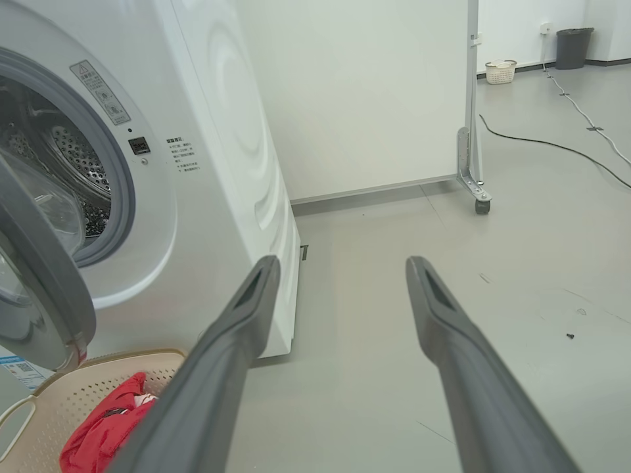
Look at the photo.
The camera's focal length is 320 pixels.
pixel of the wheeled panel: (x=370, y=86)
nearer to lens (the spot at pixel (x=56, y=59) / the spot at pixel (x=365, y=122)): the spot at pixel (x=56, y=59)
lens-to-spot at pixel (x=457, y=142) distance: 1065 mm
